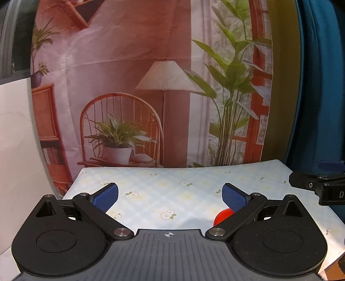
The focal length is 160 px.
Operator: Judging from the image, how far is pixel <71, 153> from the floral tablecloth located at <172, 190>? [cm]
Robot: roughly 56.1 centimeters
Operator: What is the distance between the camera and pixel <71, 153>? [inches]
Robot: 28.0 inches from the camera.
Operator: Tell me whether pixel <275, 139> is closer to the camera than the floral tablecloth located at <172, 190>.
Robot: No.
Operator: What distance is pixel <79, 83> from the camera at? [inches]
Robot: It's about 22.6 inches away.
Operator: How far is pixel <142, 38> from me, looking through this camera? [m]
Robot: About 0.515 meters from the camera.
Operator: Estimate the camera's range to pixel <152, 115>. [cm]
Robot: About 64.9 centimeters.
